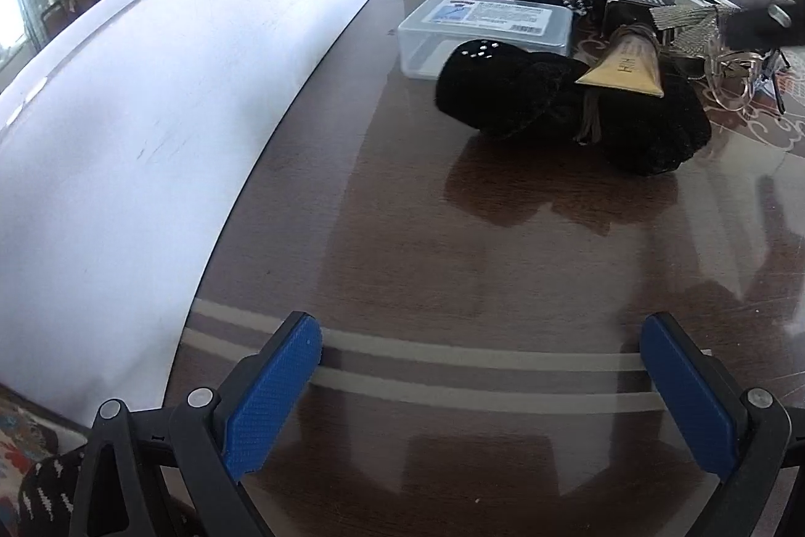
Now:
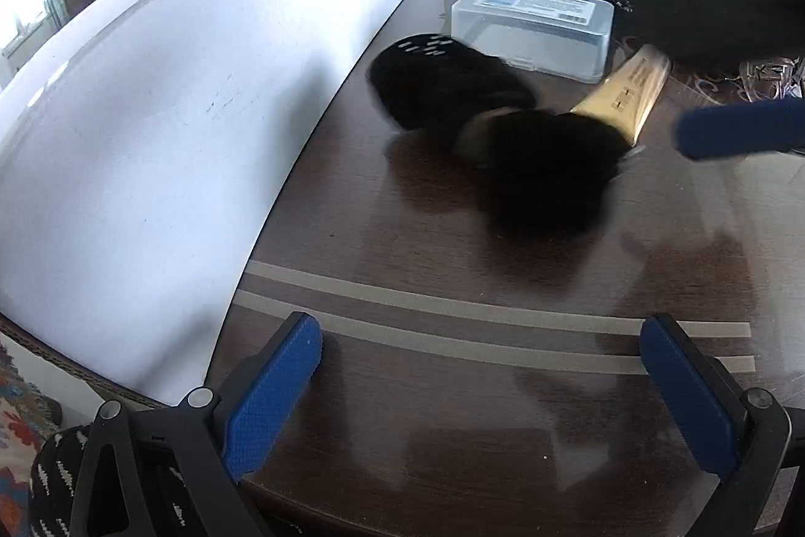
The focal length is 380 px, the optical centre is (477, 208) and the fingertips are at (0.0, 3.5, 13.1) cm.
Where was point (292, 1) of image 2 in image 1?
[244, 21]
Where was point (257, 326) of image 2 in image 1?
[205, 366]
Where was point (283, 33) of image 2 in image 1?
[233, 57]
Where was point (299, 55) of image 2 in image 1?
[246, 80]
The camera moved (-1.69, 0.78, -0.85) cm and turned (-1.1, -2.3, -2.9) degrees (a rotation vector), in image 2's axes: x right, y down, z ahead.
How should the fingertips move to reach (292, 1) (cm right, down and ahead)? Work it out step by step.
Match in image 1: (244, 21)
Lens distortion: too large to triangulate
Depth ≈ 13.4 cm
Right of the camera ≈ -8.1 cm
Down from the camera ≈ -9.1 cm
From the fingertips = (right, down, depth) - fingertips = (-8.1, -9.1, 13.4) - (0.0, 3.5, 13.1) = (-8.1, -12.6, 0.3) cm
Would closing now pinch that exact spot? no
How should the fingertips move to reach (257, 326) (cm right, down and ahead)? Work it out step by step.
Match in image 1: (205, 366)
Lens distortion: too large to triangulate
Depth ≈ 11.7 cm
Right of the camera ≈ -8.0 cm
Down from the camera ≈ 4.3 cm
From the fingertips = (right, down, depth) - fingertips = (-8.0, 4.3, 11.7) - (0.0, 3.5, 13.1) = (-8.0, 0.8, -1.4) cm
Would closing now pinch that exact spot? no
